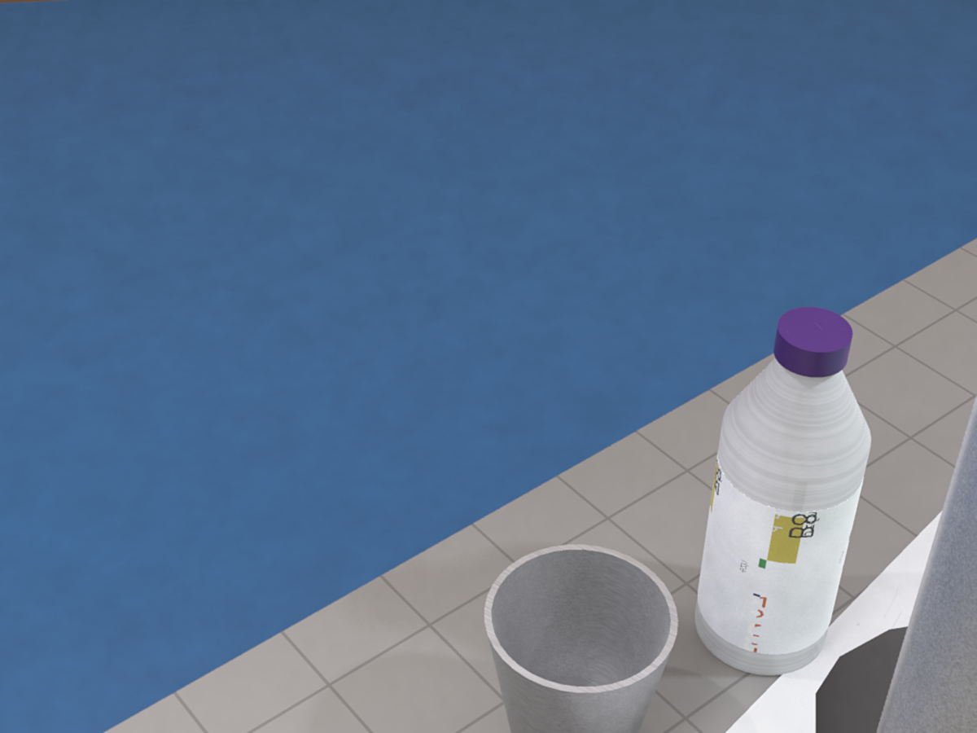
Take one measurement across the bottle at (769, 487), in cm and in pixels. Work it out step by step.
Physical size ≈ 6.1 cm
Edge pixels: (714, 478), (857, 502)
Apparent size = sqrt((857 - 714)^2 + (502 - 478)^2) = 145 px
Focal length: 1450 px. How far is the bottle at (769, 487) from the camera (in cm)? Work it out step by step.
Distance = focal length * physical size / apparent size = 1450 * 6.1 / 145 = 61.0 cm
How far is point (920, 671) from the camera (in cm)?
36.1
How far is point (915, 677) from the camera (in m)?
0.365
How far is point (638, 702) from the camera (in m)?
0.597
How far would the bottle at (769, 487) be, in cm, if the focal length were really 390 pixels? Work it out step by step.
Distance = focal length * physical size / apparent size = 390 * 6.1 / 145 = 16.4 cm
